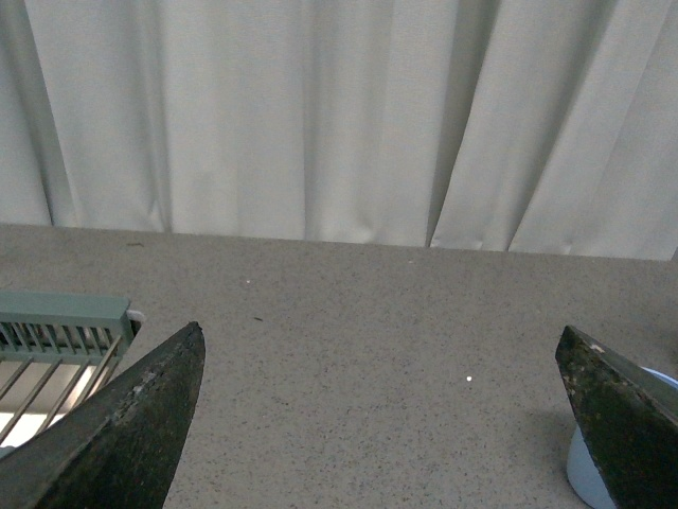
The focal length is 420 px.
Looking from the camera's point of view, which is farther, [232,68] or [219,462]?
[232,68]

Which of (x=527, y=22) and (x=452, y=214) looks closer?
(x=527, y=22)

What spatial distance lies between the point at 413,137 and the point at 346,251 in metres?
0.19

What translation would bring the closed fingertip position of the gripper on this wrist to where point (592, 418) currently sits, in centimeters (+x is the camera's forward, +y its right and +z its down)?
(-1.5, 4.2, 1.4)

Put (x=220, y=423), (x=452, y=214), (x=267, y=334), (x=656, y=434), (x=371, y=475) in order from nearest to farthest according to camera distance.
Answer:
(x=656, y=434)
(x=371, y=475)
(x=220, y=423)
(x=267, y=334)
(x=452, y=214)

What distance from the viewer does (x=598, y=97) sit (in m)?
0.53

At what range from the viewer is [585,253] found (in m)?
0.68

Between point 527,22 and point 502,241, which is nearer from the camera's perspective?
point 527,22

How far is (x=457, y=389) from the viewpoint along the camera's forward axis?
1.444 feet

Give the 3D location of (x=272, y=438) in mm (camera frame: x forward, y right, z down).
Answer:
(381, -59, 160)

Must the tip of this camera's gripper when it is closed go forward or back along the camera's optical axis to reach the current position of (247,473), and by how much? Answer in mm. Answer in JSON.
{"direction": "forward", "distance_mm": 252}

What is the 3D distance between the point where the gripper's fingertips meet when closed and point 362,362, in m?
0.37

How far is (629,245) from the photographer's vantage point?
2.175ft

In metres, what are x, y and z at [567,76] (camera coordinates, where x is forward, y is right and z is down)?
(0.542, 0.296, -0.238)

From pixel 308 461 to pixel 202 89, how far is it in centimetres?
46.7

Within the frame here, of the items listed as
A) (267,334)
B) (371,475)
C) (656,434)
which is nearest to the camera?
(656,434)

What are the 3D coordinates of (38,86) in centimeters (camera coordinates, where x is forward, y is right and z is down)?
(56.3, -40.3, -23.5)

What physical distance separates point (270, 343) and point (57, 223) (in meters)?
0.45

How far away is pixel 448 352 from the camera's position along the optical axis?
0.48 m

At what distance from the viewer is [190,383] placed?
0.295 ft

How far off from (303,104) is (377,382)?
1.199 feet

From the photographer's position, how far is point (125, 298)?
0.51m

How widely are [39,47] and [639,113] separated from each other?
76.9 cm

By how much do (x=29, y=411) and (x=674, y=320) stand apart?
78.7 centimetres

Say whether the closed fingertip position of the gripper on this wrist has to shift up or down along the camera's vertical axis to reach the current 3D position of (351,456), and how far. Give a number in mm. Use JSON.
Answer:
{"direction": "down", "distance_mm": 154}

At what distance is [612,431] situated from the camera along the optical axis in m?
0.08

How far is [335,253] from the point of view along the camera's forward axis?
64.0 cm
